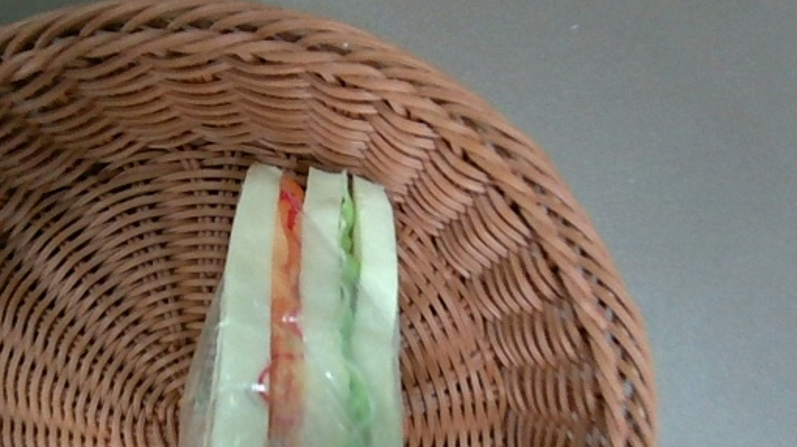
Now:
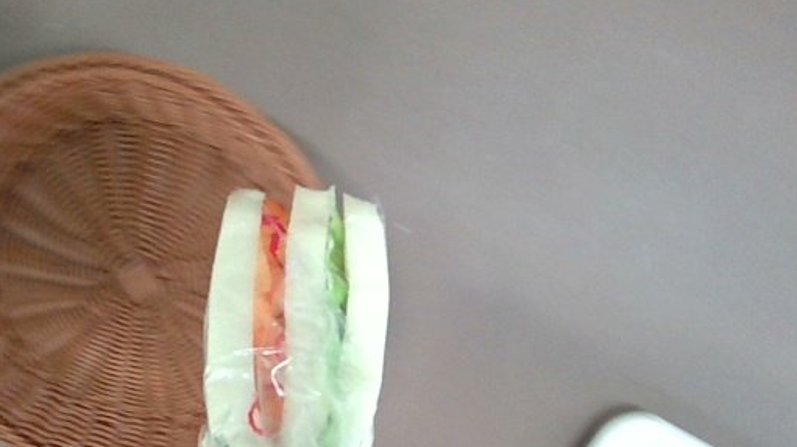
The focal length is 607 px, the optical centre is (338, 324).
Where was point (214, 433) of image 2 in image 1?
moved
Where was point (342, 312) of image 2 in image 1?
moved
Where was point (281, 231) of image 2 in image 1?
moved
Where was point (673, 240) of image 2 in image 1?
out of view
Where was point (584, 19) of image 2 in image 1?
out of view
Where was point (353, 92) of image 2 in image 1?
[708, 269]
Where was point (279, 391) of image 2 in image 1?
moved
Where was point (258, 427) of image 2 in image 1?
moved
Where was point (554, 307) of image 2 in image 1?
out of view
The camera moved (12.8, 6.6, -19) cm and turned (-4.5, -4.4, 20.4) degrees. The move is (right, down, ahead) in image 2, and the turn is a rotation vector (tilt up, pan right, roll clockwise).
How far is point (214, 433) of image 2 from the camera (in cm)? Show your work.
In image 1: it moved, so can't triangulate
Estimated depth ≈ 13.5 cm
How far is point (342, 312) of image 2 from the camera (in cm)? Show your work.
In image 1: it moved, so can't triangulate
Estimated depth ≈ 14.3 cm
